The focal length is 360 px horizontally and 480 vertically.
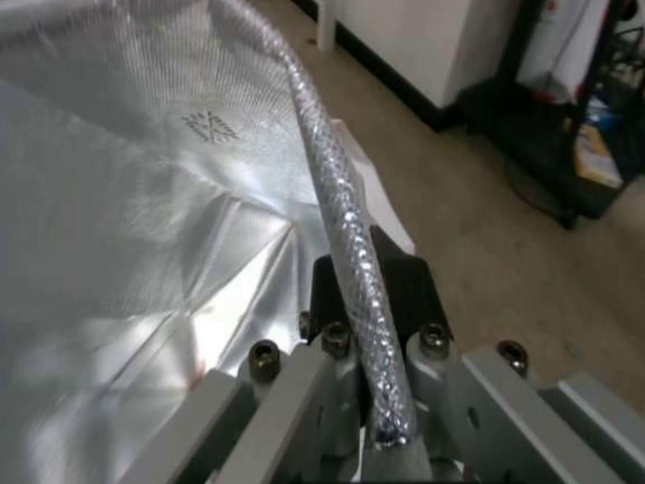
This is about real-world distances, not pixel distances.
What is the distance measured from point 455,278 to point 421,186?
0.213 meters

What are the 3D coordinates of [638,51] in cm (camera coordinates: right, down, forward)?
(85.9, -39.0, 94.4)

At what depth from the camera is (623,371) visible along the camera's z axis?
2.159 ft

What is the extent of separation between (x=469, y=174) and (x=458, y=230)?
0.175 meters

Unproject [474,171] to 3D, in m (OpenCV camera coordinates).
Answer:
(0.397, -0.137, 0.930)

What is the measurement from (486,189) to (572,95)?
303 mm

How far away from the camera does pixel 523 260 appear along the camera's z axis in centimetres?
77.9

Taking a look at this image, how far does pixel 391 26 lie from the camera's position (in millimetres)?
1028

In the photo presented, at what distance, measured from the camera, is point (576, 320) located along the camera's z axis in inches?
27.96

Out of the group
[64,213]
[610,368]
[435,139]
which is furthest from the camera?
[435,139]

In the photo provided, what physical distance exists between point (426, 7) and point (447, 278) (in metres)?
0.545

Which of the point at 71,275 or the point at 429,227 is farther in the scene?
the point at 429,227

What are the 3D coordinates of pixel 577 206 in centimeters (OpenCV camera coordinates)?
(58.8, -6.2, 81.0)

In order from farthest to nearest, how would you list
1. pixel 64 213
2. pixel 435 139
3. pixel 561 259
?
pixel 435 139, pixel 561 259, pixel 64 213

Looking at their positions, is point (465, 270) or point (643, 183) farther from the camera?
point (643, 183)

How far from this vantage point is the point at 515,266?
76.8 centimetres

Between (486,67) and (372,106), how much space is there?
0.335 m

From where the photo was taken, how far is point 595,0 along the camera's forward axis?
82.0 centimetres

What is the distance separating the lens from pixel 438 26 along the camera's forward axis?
0.904m

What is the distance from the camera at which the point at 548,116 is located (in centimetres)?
97.7

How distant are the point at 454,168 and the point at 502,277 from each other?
272 millimetres

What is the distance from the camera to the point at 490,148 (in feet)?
3.272

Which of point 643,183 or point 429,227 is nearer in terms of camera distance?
point 429,227
